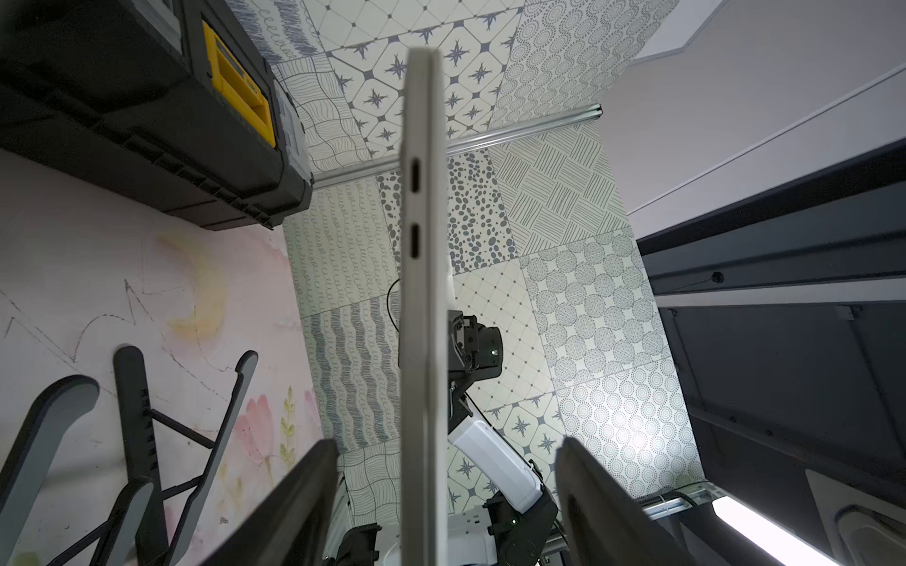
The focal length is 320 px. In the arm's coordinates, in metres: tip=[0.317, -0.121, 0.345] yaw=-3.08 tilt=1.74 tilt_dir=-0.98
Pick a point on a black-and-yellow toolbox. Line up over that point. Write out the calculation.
Black-and-yellow toolbox: pixel (146, 101)
Spot straight below the gripper: left of the image
Gap right in the image ≈ -0.264 m, after correcting for the viewing angle (in raw pixels, the point is right of the landing spot)
Gap up in the image ≈ 0.147 m
Image right, in the arm's axes = (cos(yaw), sin(yaw)) = (cos(-3.08), sin(-3.08)) = (-0.998, -0.062)
Image up, in the arm's axes = (-sin(yaw), cos(yaw)) = (0.062, -0.998)
Move = gap right × image right + gap up × image up = -0.264 × (-0.998, -0.062) + 0.147 × (0.062, -0.998) = (0.273, -0.130) m
Goal = tip + move = (0.317, -0.121) + (0.273, -0.130) = (0.590, -0.251) m
Length of the move = √(0.273² + (-0.130)²) = 0.302 m
Already lined up (within 0.02 m)? 0.302 ≥ 0.02, so no
